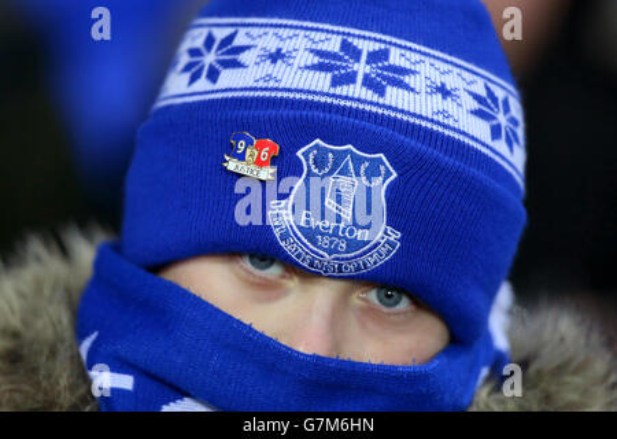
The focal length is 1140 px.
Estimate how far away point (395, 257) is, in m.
0.531
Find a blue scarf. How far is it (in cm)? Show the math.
Location: (237, 358)
Endpoints: (77, 329), (472, 395)
Apparent size = √((472 - 77)² + (395 - 329)²) = 400 px
Real size ≈ 18.8 cm
Depth = focal length × real size / apparent size = 1140 × 18.8 / 400 = 53.6 cm
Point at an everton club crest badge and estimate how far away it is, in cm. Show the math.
Location: (337, 211)
Endpoints: (329, 275), (344, 146)
Apparent size = √((344 - 329)² + (275 - 146)²) = 130 px
Real size ≈ 6.0 cm
Depth = focal length × real size / apparent size = 1140 × 6.0 / 130 = 52.6 cm
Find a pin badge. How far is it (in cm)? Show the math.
Location: (251, 157)
Endpoints: (232, 147), (276, 169)
Apparent size = √((276 - 232)² + (169 - 147)²) = 49 px
Real size ≈ 2.3 cm
Depth = focal length × real size / apparent size = 1140 × 2.3 / 49 = 53.5 cm
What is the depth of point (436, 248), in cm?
54.0
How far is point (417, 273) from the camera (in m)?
0.536
